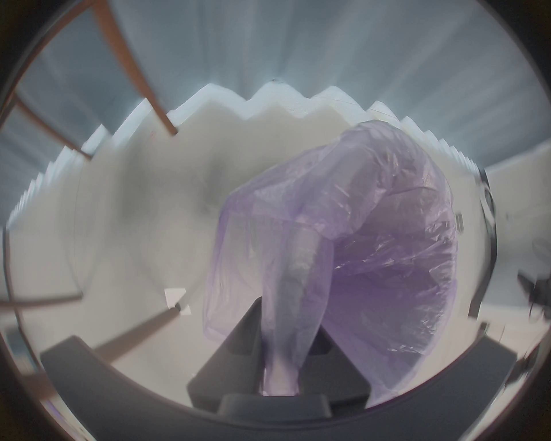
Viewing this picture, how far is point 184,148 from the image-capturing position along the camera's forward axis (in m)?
0.306

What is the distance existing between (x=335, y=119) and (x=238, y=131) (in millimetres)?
297

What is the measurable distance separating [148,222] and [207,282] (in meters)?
0.192

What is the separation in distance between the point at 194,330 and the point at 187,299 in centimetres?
7.6

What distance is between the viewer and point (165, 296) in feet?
0.840

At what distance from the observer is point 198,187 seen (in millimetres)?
300

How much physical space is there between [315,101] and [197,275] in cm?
58.5

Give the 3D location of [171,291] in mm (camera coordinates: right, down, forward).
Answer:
(-224, 152, 261)

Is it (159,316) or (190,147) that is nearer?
(159,316)

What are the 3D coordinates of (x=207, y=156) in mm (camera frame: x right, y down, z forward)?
(-158, -149, 312)

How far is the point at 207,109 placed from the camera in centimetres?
32.9

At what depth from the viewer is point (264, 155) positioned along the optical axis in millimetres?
334

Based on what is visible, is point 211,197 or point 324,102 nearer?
point 211,197

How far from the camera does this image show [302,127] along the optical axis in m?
0.362

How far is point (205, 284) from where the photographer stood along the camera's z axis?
0.276 meters

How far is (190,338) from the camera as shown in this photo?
25.0 cm

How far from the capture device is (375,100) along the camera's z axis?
0.320 metres

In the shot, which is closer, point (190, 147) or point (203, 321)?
point (203, 321)

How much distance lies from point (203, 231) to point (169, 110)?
0.337 metres

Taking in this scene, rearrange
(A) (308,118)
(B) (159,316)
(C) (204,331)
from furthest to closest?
(A) (308,118), (C) (204,331), (B) (159,316)

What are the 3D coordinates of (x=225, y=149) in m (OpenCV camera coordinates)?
(-0.117, -0.168, 0.321)

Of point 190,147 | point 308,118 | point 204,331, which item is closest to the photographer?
point 204,331

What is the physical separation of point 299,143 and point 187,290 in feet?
1.416
